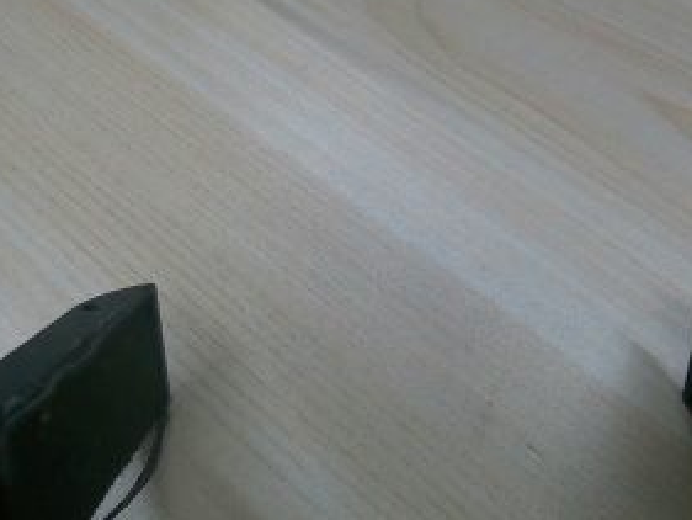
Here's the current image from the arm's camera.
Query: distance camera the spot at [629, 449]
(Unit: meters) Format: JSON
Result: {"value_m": 0.090}
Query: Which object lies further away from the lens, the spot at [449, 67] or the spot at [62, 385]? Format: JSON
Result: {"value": "spot at [449, 67]"}
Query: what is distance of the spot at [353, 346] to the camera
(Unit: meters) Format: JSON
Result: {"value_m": 0.101}
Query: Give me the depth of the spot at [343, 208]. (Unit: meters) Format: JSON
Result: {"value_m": 0.116}
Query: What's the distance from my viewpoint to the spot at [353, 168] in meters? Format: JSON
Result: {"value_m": 0.120}
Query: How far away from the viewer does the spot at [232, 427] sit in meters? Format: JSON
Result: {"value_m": 0.095}
